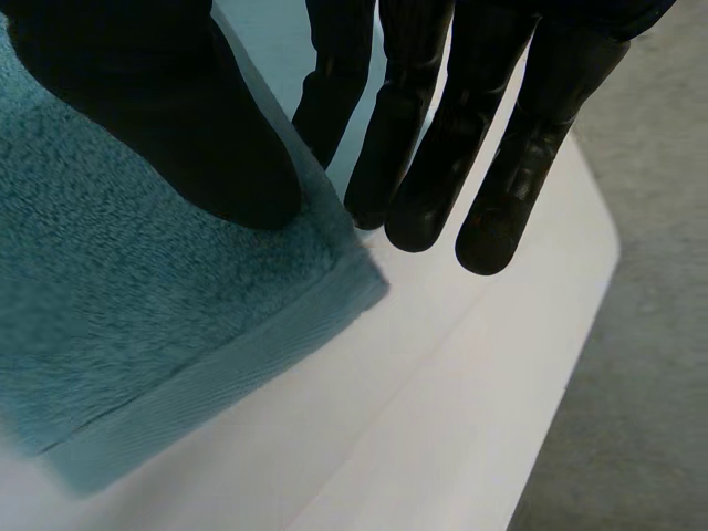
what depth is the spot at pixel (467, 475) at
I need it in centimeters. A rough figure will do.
27
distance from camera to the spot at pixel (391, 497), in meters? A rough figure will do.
0.23
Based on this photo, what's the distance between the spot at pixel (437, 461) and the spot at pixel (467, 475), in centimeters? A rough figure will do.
3
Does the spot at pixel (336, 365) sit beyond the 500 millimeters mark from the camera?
No.
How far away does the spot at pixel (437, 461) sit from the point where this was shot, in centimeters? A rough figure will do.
26
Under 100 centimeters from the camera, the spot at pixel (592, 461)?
Yes.
